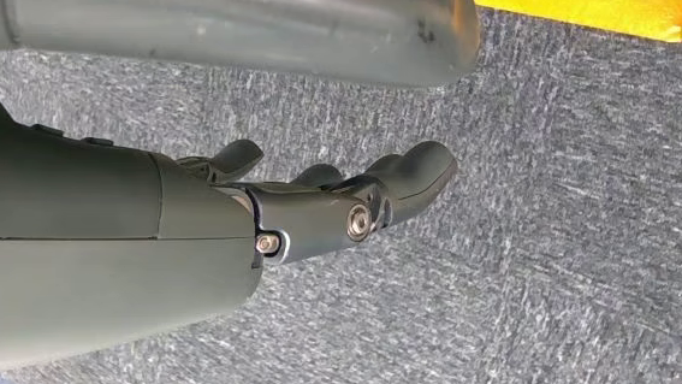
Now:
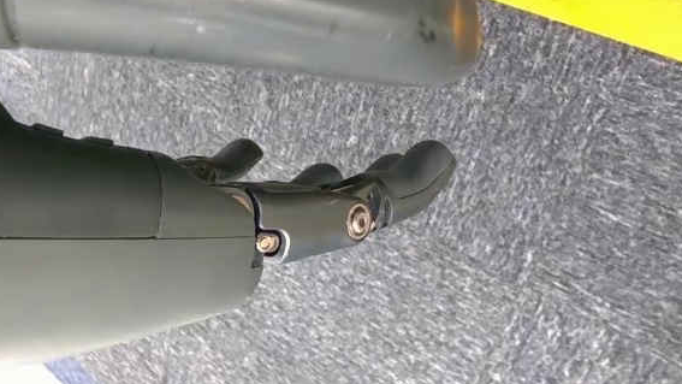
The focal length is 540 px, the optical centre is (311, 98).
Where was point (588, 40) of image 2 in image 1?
[533, 24]
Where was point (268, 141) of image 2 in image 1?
hidden
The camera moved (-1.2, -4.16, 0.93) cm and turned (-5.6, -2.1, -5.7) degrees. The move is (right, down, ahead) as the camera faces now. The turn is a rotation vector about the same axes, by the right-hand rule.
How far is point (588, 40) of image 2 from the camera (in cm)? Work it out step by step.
Match in image 1: (533, 24)
Lens distortion: small
With the camera's turn undone = (533, 24) rotated by (5.6, 2.1, 5.7) degrees = (570, -8)
Disparity in y = -8 - 40 = -48 px
Pixels from centre = -8 - 98 = -106 px
Depth = (focal length × move down - pixels from centre × move ahead) / disparity = (540 × (-4.16) - (-106) × 0.93) / (-48) = (-2246.4 - (-98.58)) / (-48) = -2147.82 / (-48) = 44.7 cm
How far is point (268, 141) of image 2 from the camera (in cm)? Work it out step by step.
Match in image 1: hidden, so can't triangulate
Depth ≈ 57.9 cm
